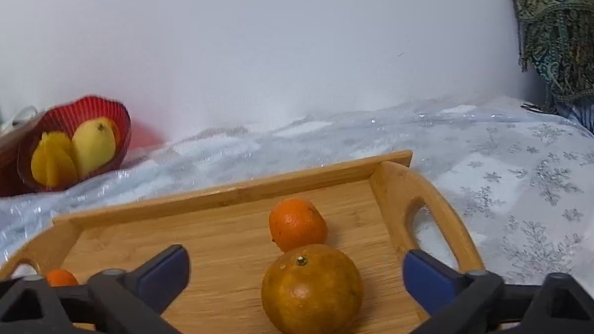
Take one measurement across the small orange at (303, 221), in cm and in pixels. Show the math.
Real size ≈ 3.6 cm
Opposite edges: (269, 229), (323, 217)
Apparent size = √((323 - 269)² + (229 - 217)²) = 55 px
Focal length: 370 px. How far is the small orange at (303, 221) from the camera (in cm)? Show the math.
Distance from the camera = focal length · real size / apparent size = 370 · 3.6 / 55 = 24.2 cm
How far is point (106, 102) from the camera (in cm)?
58.2
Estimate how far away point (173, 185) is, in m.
0.422
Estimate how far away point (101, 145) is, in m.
0.483
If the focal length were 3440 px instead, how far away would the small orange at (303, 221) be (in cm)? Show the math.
Distance from the camera = focal length · real size / apparent size = 3440 · 3.6 / 55 = 225.2 cm
